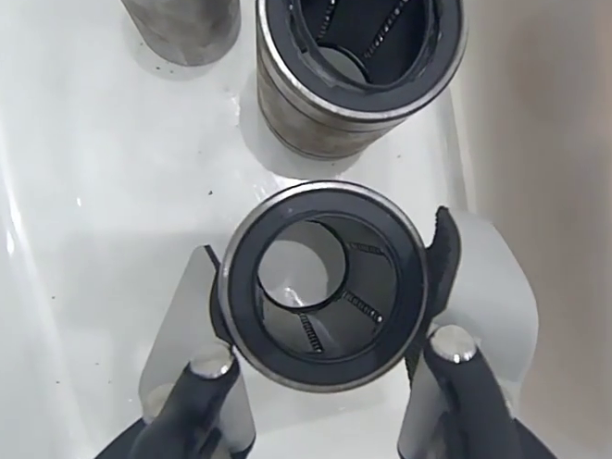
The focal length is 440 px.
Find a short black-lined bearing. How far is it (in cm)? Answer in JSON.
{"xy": [362, 28], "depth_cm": 14.3}
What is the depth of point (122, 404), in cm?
16.9
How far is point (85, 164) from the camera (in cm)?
16.2
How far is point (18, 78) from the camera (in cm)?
15.6
